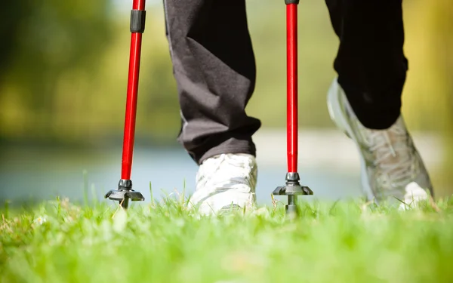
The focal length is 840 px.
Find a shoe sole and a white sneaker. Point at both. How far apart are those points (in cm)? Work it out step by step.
Shoe sole: pixel (348, 131), depth: about 138.8 cm
White sneaker: pixel (383, 156), depth: about 134.2 cm
Gap in the image plane: about 6.4 cm
Depth gap = 138.8 - 134.2 = 4.6 cm
Straight-line distance = sqrt(gap in the image plane^2 + depth gap^2) = sqrt(6.4^2 + 4.6^2) = 7.9 cm
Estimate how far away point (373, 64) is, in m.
1.33
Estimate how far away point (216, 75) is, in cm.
122.0
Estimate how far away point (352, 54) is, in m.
1.33
